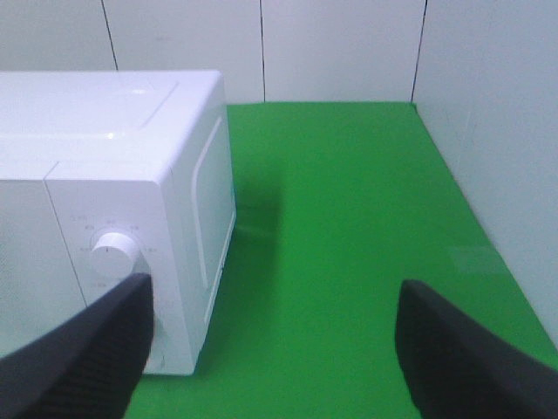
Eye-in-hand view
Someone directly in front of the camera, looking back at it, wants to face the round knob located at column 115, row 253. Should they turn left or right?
Right
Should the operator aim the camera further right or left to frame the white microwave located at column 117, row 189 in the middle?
Left
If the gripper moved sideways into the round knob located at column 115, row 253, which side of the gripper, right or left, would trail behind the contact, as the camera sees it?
Right
